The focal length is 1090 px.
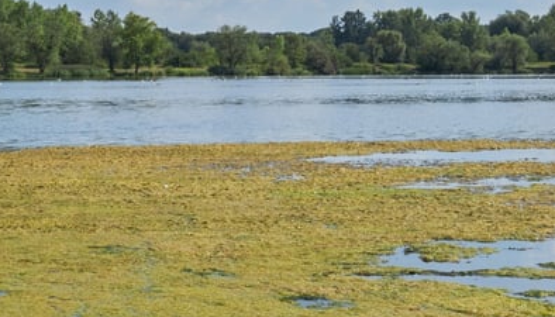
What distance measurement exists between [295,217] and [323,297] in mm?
7795

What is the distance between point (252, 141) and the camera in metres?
46.5

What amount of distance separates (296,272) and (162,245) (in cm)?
329

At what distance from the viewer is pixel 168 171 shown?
3238 cm

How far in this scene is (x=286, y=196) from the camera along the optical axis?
2563 cm

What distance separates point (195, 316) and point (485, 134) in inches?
1544

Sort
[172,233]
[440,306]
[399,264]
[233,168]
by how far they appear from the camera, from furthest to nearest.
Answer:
[233,168]
[172,233]
[399,264]
[440,306]

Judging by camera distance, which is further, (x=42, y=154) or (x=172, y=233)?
(x=42, y=154)

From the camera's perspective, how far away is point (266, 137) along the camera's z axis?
49690 mm

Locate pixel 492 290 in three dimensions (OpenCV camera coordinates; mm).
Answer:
(2827, 1741, 14509)

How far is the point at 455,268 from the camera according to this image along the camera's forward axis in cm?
1644

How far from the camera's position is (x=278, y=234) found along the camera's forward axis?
19.6 meters

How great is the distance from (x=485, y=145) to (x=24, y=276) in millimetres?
29457

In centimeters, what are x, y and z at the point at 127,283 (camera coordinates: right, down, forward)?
(-206, 172, 1499)

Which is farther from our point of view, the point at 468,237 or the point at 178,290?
the point at 468,237

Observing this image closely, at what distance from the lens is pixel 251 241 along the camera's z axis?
739 inches

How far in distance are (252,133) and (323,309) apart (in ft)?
129

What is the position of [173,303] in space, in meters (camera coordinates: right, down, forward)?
(-1.30, 1.82, 13.71)

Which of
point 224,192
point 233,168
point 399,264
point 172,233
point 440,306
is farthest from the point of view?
point 233,168

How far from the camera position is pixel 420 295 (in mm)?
14190

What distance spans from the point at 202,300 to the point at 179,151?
26.3m

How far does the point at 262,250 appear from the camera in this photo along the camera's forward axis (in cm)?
1788

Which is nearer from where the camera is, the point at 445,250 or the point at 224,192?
the point at 445,250
